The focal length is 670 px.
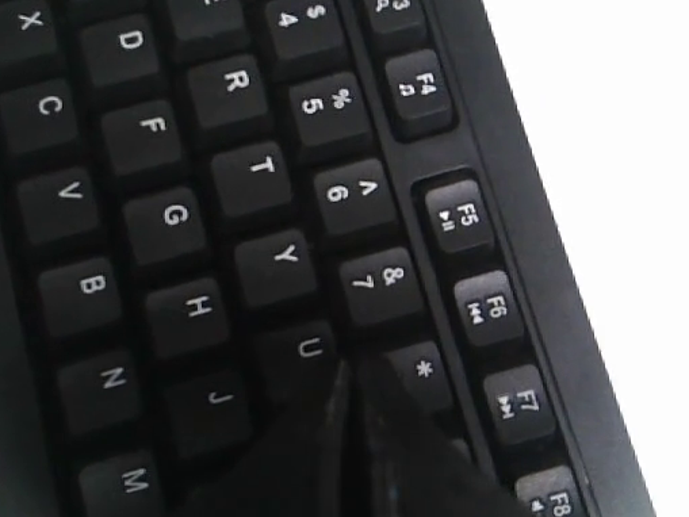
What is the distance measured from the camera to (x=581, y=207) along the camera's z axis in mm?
155

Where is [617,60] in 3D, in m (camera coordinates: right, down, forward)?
(0.065, -0.048, 0.161)

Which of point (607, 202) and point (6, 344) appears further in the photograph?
point (607, 202)

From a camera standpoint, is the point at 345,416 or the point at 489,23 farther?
the point at 489,23

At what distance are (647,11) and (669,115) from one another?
26 mm

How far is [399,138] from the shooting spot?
13.8cm

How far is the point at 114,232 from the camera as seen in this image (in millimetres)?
133

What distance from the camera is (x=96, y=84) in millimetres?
135

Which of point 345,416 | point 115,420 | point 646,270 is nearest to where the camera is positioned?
point 345,416

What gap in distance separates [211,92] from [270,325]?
0.05m

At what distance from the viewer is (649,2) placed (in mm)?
164

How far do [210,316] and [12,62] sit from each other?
0.215ft

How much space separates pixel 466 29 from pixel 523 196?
0.04 metres

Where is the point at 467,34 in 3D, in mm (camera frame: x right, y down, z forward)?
(26, -47, 141)

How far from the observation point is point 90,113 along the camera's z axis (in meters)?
0.14

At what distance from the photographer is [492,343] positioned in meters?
0.13

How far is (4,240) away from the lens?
0.13m

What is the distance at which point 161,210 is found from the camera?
132 millimetres

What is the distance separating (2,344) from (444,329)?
0.279ft

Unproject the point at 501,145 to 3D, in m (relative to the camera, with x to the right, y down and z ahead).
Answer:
(0.032, -0.023, 0.138)

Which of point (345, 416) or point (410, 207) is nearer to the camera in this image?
point (345, 416)

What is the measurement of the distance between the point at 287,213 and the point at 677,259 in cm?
9.3

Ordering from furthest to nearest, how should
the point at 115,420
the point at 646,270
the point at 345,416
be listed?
the point at 646,270 → the point at 115,420 → the point at 345,416
